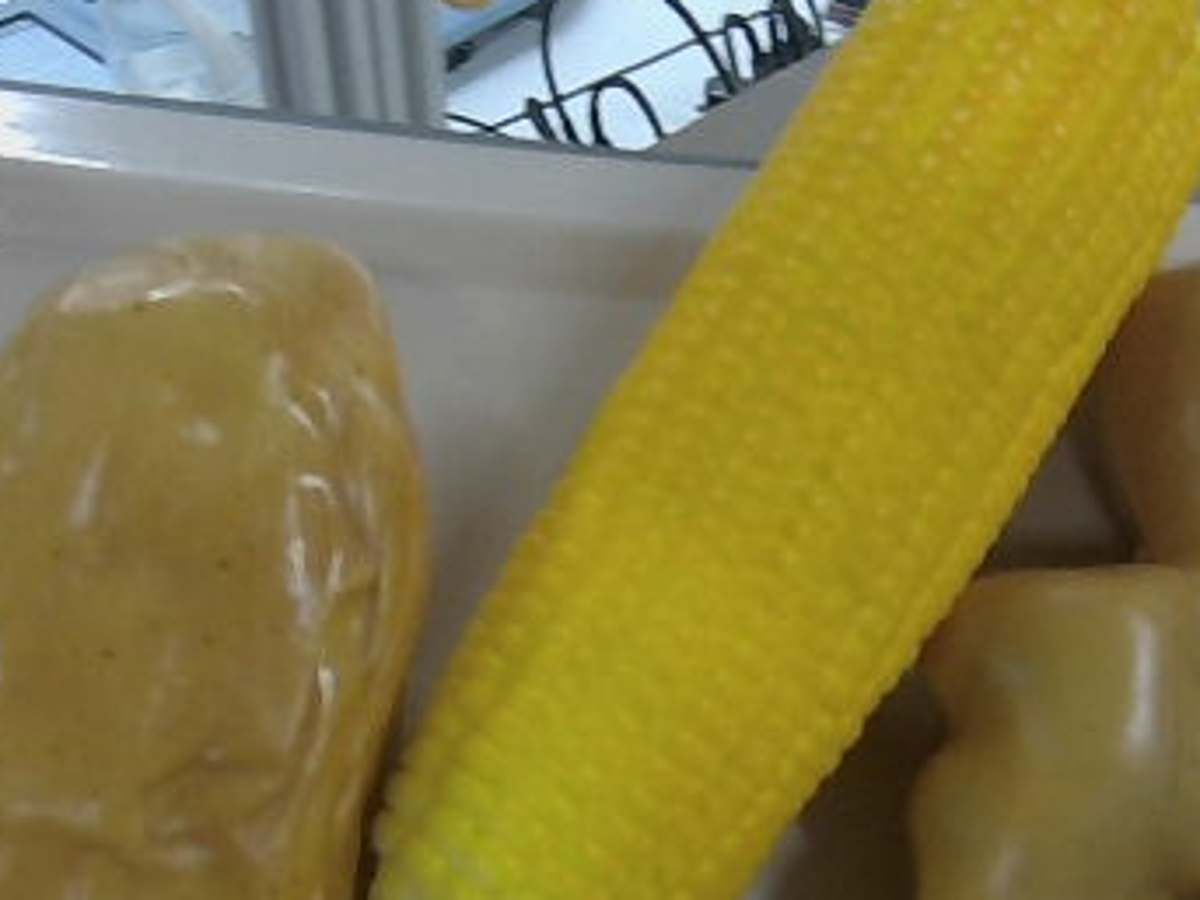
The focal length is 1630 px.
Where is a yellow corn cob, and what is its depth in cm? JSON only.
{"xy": [848, 397], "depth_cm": 19.3}
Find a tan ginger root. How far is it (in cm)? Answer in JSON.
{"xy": [1149, 712], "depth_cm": 19.7}
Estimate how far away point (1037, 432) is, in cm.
20.8
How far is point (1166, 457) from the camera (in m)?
0.217
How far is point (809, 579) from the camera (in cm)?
18.7
